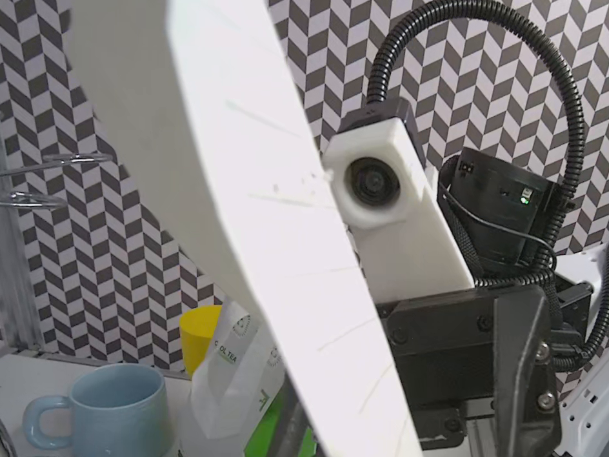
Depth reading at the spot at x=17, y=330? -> ~80 cm
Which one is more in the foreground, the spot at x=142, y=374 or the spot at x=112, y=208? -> The spot at x=142, y=374
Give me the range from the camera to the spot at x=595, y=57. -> ~56 cm
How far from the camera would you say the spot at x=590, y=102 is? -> ~57 cm
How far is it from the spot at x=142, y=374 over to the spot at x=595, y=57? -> ~71 cm
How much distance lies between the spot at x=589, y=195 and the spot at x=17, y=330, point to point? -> ~91 cm
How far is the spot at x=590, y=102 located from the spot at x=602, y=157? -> ~8 cm
